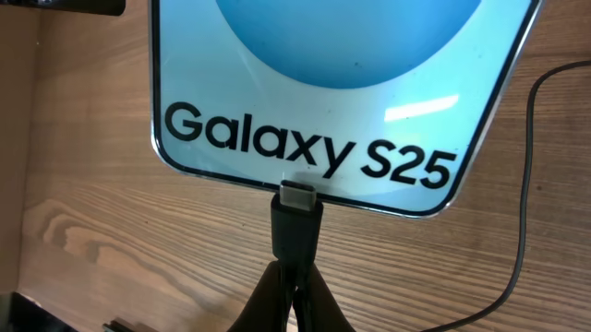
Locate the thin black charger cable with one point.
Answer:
[524, 184]

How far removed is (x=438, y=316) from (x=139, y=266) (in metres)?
0.45

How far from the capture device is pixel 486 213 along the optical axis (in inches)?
10.36

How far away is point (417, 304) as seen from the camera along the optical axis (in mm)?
287

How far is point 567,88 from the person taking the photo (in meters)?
0.24

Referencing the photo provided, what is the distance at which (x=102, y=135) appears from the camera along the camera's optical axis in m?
0.57

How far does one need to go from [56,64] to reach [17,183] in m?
0.30

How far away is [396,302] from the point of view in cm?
29.6

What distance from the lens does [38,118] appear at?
707 mm

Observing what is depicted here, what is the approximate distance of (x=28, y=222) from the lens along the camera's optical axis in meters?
0.71

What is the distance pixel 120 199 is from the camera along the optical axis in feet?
1.74

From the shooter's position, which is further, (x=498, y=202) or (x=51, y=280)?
(x=51, y=280)

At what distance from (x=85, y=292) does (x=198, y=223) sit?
1.112ft

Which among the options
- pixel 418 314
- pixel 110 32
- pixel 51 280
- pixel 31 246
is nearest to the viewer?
pixel 418 314

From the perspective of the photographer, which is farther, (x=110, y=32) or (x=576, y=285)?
(x=110, y=32)

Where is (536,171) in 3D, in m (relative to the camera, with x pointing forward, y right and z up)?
(0.248, 0.204, -0.005)

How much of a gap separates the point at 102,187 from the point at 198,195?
0.25m

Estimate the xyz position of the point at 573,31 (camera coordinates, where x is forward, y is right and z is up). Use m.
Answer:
(0.241, 0.228, 0.108)
